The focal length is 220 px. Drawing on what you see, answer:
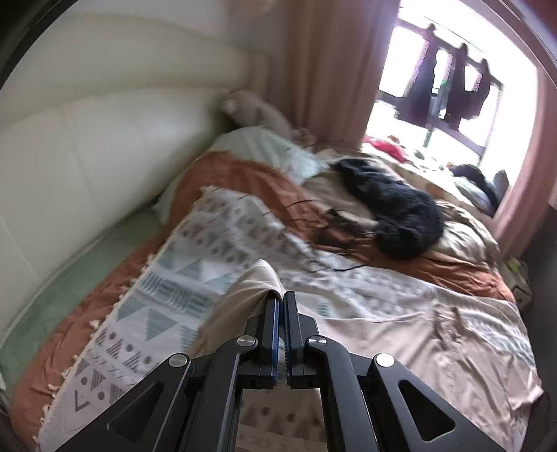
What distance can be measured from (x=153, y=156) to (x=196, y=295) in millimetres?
440

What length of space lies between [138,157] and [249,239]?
40.1 centimetres

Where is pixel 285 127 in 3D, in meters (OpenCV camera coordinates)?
(0.034, -0.516, 1.064)

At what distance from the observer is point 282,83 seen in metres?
1.136

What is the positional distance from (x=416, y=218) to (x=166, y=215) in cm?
87.4

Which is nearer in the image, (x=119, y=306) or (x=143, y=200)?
(x=119, y=306)

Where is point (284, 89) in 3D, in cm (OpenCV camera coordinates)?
(3.3, -84.0, 115.3)

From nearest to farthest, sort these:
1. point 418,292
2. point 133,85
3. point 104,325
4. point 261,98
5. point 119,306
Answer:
1. point 104,325
2. point 119,306
3. point 133,85
4. point 418,292
5. point 261,98

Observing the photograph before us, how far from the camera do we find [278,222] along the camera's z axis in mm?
612

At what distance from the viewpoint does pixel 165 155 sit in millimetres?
613

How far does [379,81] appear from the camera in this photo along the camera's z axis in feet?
3.130

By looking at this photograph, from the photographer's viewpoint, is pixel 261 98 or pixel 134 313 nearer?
pixel 134 313

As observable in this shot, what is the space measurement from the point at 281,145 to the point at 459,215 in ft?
3.487

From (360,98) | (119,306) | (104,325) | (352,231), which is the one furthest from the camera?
(360,98)

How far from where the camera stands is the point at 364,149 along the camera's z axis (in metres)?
1.248

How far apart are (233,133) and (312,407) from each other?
88.5cm

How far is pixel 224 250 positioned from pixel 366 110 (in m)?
1.119

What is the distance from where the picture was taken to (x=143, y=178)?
0.547 m

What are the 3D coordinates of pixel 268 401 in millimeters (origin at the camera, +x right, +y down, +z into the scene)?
(-17, 292, 279)

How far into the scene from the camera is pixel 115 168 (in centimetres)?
43.5

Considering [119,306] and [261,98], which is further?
[261,98]

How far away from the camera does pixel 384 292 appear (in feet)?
1.781

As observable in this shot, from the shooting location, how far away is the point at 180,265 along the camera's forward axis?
47.5 cm
